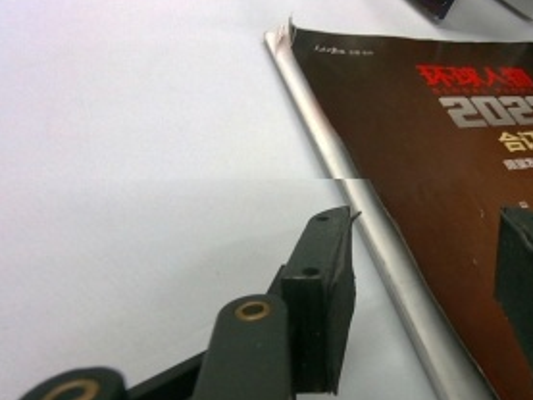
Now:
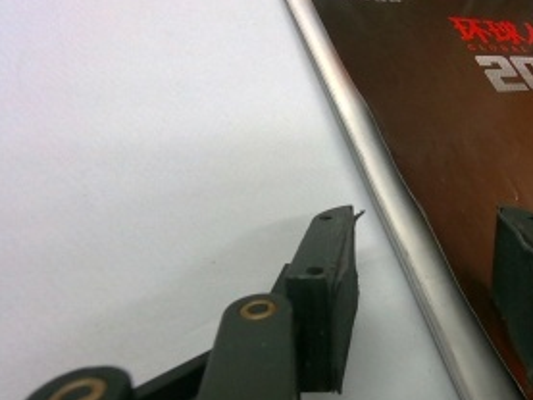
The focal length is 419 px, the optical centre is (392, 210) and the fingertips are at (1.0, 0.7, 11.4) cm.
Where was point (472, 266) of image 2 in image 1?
[445, 273]
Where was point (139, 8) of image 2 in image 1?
[144, 67]
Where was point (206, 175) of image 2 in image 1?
[206, 202]
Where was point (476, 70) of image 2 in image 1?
[440, 110]
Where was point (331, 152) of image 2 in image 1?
[315, 182]
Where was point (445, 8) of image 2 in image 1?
[414, 58]
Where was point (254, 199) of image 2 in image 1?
[250, 220]
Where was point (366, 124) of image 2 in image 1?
[343, 158]
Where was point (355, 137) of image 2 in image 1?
[334, 170]
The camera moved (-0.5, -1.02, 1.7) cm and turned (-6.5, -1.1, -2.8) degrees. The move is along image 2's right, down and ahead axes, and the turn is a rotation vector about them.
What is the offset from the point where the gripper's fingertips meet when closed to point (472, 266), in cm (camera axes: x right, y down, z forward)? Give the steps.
Match in image 1: (445, 273)
Lens distortion: small
Corrected for the turn = (445, 273) rotated by (6.5, 1.1, 2.8) degrees = (451, 228)
Parallax in y = 228 - 266 = -38 px
Pixels from centre = 228 - 210 = 18 px
Depth = (focal length × move down - pixels from centre × move ahead) / parallax = (419 × (-1.02) - 18 × 1.7) / (-38) = (-427.38 - 30.6) / (-38) = -457.98 / (-38) = 12.1 cm
Right of the camera = (x - centre x) × depth / focal length = (472 - 392) × 12.1 / 419 = 2.3 cm
Down from the camera = (y - centre y) × depth / focal length = (266 - 210) × 12.1 / 419 = 1.6 cm
From the fingertips = (right, down, depth) - fingertips = (2.3, 1.6, 12.1) - (1.0, 0.7, 11.4) = (1.3, 0.9, 0.7) cm
Would the fingertips close on that exact spot? maybe
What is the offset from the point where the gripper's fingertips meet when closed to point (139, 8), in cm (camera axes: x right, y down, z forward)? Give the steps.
Match in image 1: (144, 67)
Lens distortion: small
Corrected for the turn = (144, 67) rotated by (6.5, 1.1, 2.8) degrees = (152, 1)
Parallax in x = 152 - 139 = 13 px
Pixels from centre = 152 - 392 = -240 px
Depth = (focal length × move right - pixels from centre × move ahead) / parallax = (419 × (-0.5) - (-240) × 1.7) / 13 = (-209.5 - (-408)) / 13 = 198.5 / 13 = 15.3 cm
Right of the camera = (x - centre x) × depth / focal length = (139 - 392) × 15.3 / 419 = -9.2 cm
Down from the camera = (y - centre y) × depth / focal length = (8 - 210) × 15.3 / 419 = -7.4 cm
From the fingertips = (right, down, depth) - fingertips = (-9.2, -7.4, 15.3) - (1.0, 0.7, 11.4) = (-10.2, -8.1, 3.9) cm
Would the fingertips close on that exact spot? no
